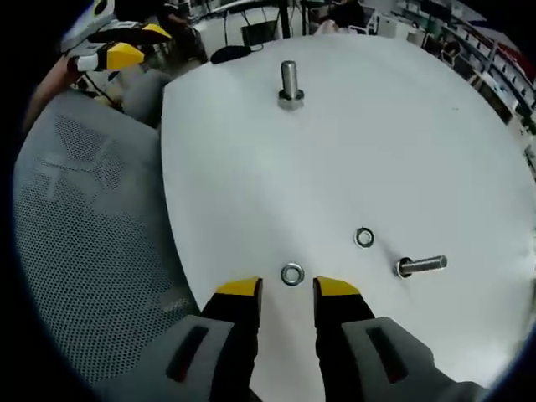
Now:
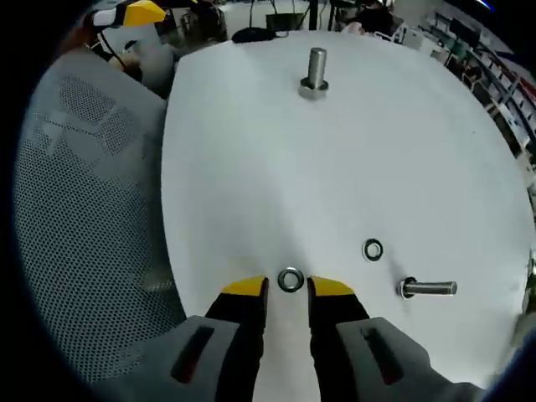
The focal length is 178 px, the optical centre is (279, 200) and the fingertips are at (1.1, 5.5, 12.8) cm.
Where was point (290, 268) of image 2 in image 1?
[291, 264]
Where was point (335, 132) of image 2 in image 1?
[316, 137]
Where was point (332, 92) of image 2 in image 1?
[308, 100]
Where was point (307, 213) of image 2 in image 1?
[299, 214]
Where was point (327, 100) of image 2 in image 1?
[304, 108]
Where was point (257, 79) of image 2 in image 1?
[239, 96]
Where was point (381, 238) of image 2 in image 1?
[371, 226]
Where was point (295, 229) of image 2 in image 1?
[290, 229]
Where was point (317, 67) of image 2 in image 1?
[290, 79]
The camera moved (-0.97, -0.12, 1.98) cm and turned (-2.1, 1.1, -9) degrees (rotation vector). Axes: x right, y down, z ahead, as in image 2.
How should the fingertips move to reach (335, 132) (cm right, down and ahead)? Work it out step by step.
Same point in image 1: (316, 137)
Lens distortion: too large to triangulate
Depth ≈ 17.7 cm
Right of the camera ≈ 6.1 cm
Down from the camera ≈ -7.3 cm
From the fingertips = (right, down, depth) - fingertips = (6.1, -7.3, 17.7) - (1.1, 5.5, 12.8) = (5.0, -12.8, 4.9) cm
If I closed now, would that point be between the fingertips? no
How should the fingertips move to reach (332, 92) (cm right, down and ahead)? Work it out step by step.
Same point in image 1: (308, 100)
Lens distortion: too large to triangulate
Depth ≈ 20.6 cm
Right of the camera ≈ 7.3 cm
Down from the camera ≈ -14.9 cm
From the fingertips = (right, down, depth) - fingertips = (7.3, -14.9, 20.6) - (1.1, 5.5, 12.8) = (6.2, -20.4, 7.8) cm
If I closed now, would that point be between the fingertips? no
